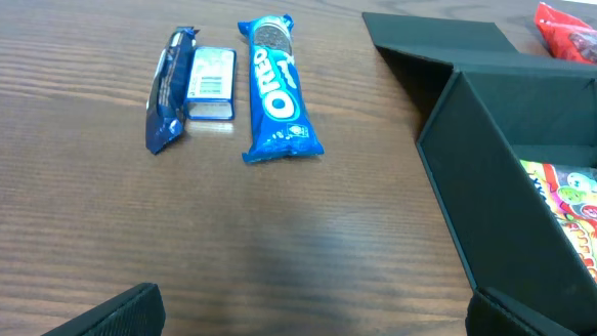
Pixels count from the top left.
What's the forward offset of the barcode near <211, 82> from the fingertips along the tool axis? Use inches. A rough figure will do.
Approximately 9 in
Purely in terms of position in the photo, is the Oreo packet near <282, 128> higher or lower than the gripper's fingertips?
Higher
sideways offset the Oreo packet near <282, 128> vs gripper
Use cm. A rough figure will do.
2 cm left
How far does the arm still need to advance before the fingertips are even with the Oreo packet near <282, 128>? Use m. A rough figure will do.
Approximately 0.17 m
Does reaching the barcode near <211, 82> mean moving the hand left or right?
Left
